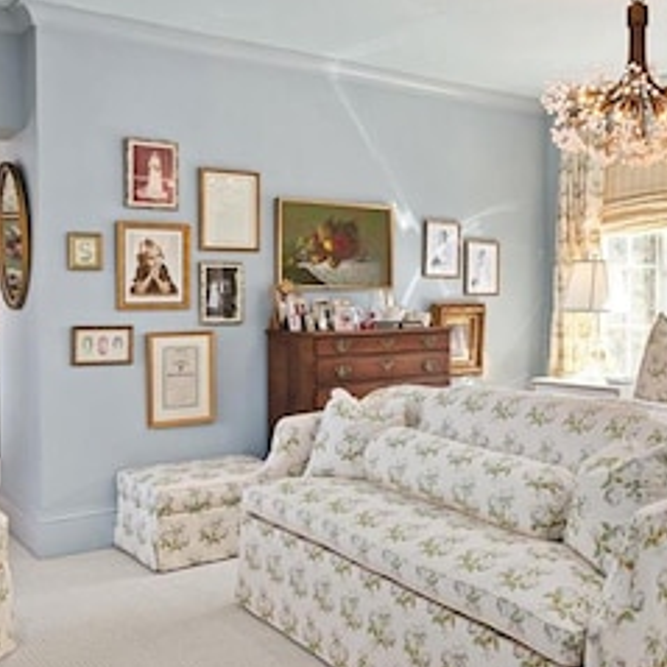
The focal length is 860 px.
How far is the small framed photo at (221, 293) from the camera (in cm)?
487.1
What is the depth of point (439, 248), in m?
5.871
